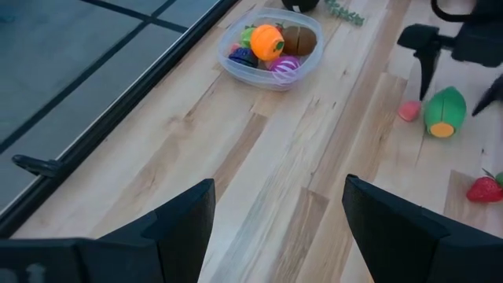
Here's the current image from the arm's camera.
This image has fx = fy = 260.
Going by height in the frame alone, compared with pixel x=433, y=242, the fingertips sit higher.
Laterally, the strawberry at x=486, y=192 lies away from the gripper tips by 27cm right.
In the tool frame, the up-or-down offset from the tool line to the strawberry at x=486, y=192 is 10cm down.
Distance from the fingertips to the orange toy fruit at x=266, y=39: 35cm.
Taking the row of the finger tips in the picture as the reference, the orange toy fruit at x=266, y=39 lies above it.
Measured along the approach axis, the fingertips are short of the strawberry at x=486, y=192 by 17cm.
